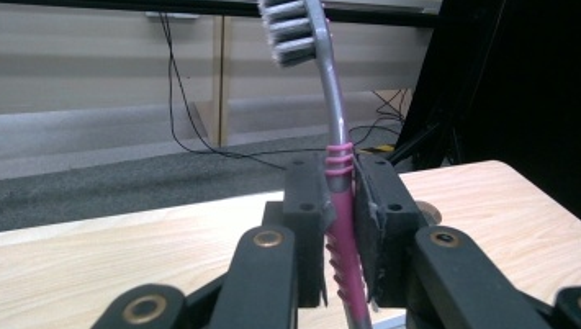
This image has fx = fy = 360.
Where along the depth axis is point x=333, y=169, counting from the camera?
I'd say 0.3 ft.
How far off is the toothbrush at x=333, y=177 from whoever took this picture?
Approximately 0.3 ft.
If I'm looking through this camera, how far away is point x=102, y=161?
Roughly 4.8 ft from the viewpoint.
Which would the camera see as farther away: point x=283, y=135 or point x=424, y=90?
I'd go with point x=283, y=135.
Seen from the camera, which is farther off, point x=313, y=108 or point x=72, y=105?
Point x=313, y=108 sits farther back.
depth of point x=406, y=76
Point x=406, y=76 sits about 6.0 ft away.
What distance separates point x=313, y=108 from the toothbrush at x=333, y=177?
I'd say 6.2 ft.
